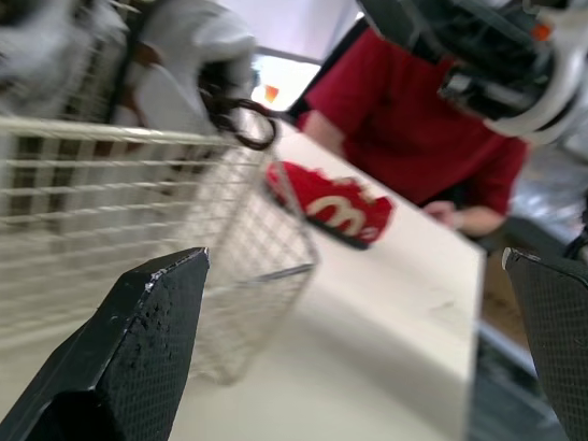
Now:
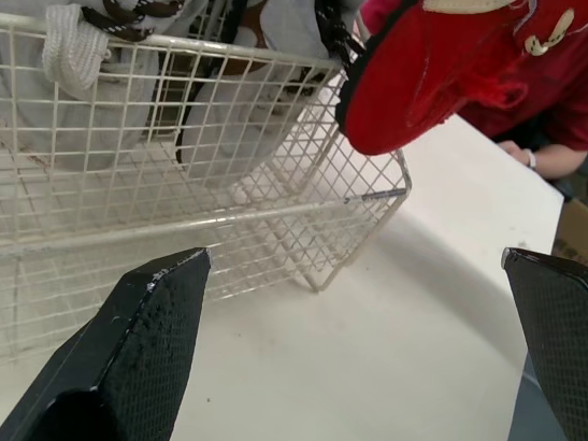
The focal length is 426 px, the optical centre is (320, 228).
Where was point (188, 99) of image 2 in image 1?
[52, 184]
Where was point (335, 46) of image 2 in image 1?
[222, 121]
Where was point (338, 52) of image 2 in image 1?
[225, 126]
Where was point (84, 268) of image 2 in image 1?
out of view
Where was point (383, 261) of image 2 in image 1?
[301, 343]
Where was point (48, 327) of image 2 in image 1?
out of view
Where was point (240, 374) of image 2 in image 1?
out of view
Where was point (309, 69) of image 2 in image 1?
[195, 146]
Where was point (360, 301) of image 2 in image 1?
[278, 394]
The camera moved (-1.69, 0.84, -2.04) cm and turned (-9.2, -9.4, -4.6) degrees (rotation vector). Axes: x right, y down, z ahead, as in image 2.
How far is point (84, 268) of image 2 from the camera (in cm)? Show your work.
In image 1: out of view, so can't triangulate
Estimated depth ≈ 21.9 cm
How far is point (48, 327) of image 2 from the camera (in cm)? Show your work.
In image 1: out of view, so can't triangulate
Estimated depth ≈ 19.7 cm
